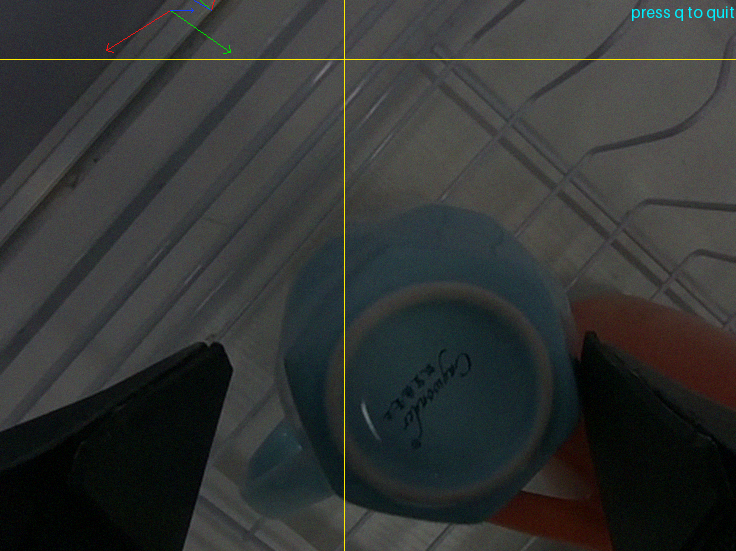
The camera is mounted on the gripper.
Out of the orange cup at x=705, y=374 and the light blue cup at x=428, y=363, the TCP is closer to the light blue cup.
